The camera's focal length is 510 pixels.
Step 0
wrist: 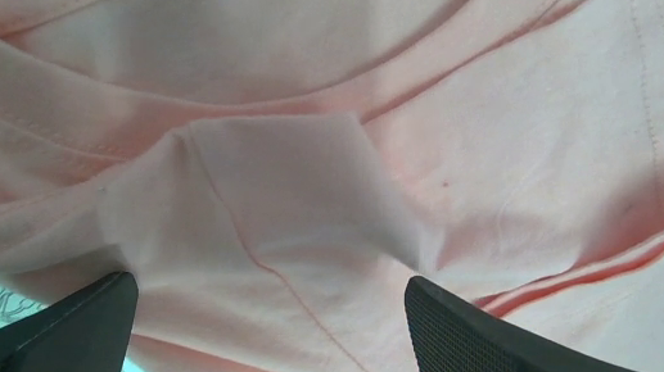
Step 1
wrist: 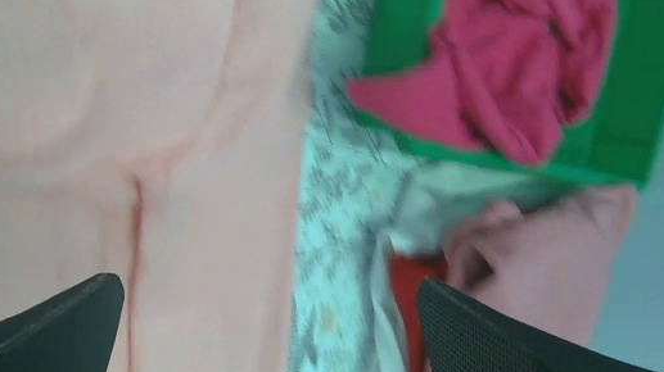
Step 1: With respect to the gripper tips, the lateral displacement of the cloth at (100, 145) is 0.083 m left.
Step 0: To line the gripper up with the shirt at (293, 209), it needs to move 0.008 m right.
